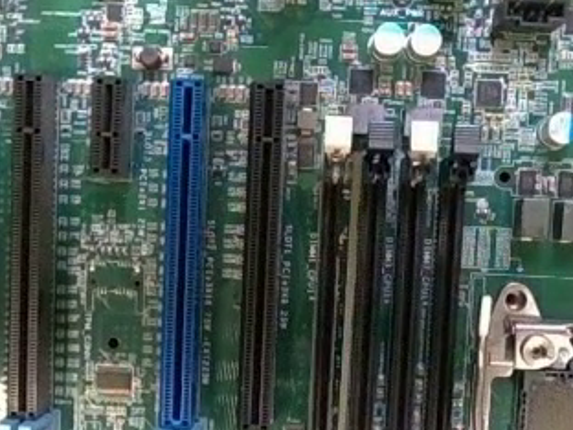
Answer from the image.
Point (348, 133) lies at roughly 17.7 cm from the camera.
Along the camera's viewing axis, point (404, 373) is 18.9 cm out.
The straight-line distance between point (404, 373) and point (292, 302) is 3.5 cm.
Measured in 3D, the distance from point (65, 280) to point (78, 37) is 6.4 cm.
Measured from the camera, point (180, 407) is 18.2 cm away.
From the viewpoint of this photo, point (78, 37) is 19.5 cm away.
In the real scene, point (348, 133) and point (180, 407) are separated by 8.1 cm, point to point.
